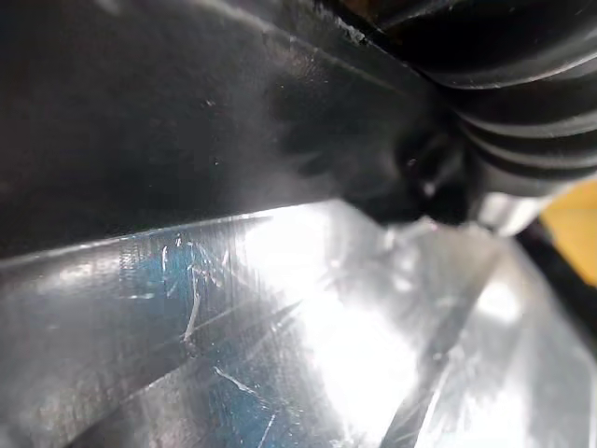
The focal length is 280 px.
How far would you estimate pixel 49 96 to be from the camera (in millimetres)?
54

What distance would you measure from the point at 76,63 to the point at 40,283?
0.175ft

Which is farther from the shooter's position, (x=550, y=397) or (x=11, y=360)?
(x=550, y=397)

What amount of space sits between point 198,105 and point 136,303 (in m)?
0.056

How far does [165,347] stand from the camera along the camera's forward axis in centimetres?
7.8

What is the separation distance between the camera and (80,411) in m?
0.064

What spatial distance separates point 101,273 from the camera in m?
0.079

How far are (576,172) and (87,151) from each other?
13.5cm

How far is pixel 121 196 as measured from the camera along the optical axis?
74mm

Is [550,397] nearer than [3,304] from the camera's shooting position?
No

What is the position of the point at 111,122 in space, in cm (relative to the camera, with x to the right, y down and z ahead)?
(-4.3, -2.4, 6.2)

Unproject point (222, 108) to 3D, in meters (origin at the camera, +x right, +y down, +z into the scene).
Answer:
(-0.019, -0.029, 0.065)

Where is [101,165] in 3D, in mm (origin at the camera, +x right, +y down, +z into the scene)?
(-47, -16, 65)

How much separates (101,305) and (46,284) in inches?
0.53

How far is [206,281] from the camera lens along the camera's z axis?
0.286 feet

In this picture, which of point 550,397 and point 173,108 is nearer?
point 173,108

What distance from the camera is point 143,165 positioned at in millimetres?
69

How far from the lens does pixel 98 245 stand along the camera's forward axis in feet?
0.265

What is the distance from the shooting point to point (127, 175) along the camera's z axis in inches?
2.75

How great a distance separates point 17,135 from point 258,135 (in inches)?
1.88
